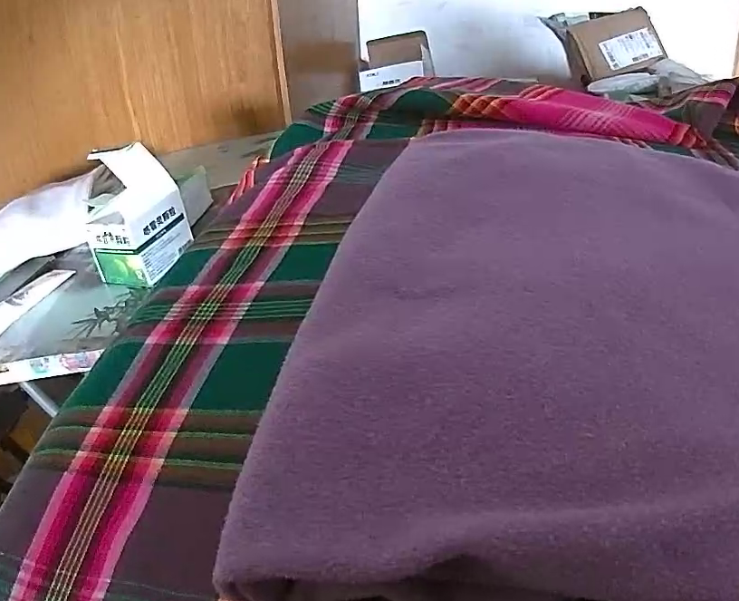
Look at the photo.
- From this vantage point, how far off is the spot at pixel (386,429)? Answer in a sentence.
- From the viewpoint of this photo, the spot at pixel (386,429) is 4.1 in away.
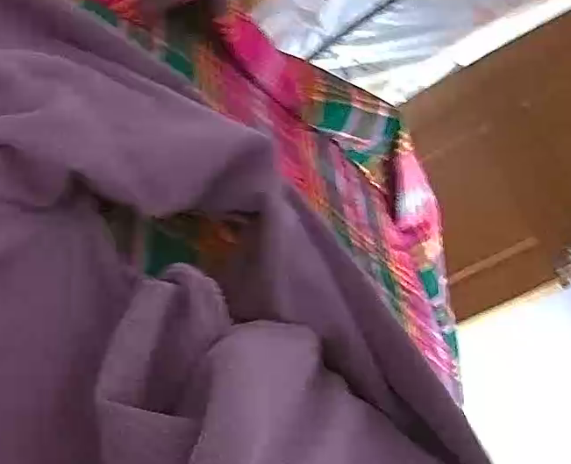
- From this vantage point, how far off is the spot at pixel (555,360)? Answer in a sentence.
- From the viewpoint of this photo, the spot at pixel (555,360) is 56.1 in away.
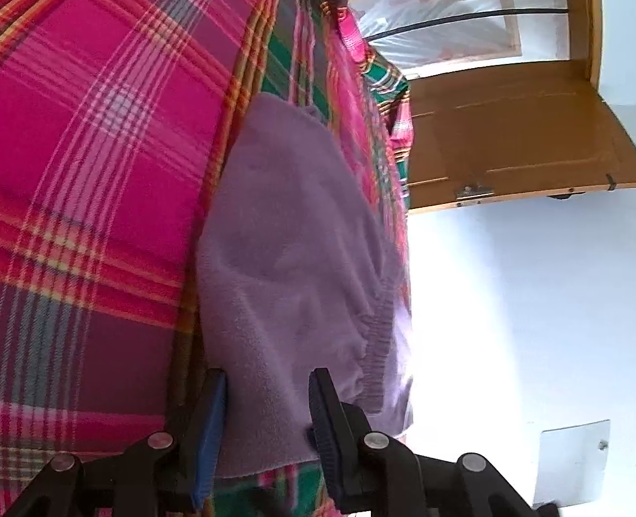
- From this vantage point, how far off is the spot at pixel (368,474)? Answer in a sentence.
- From the viewpoint of this photo, the spot at pixel (368,474) is 2.8 in away.
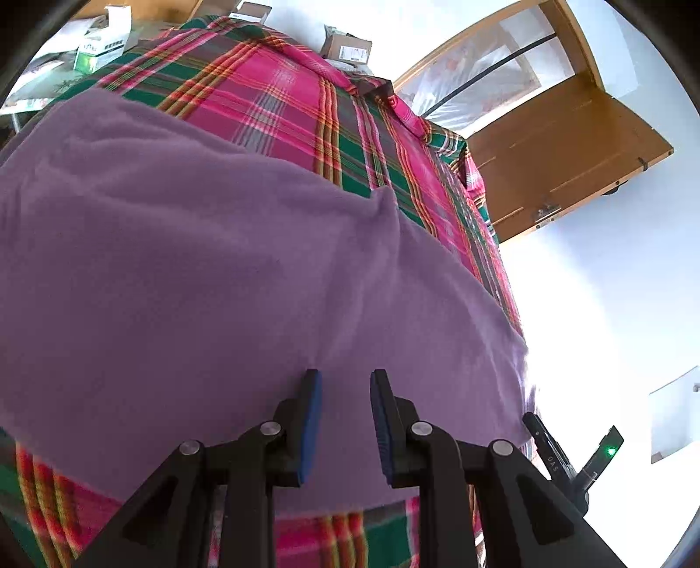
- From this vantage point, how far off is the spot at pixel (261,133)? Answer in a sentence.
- From the viewpoint of this photo, the spot at pixel (261,133) is 7.6 in away.
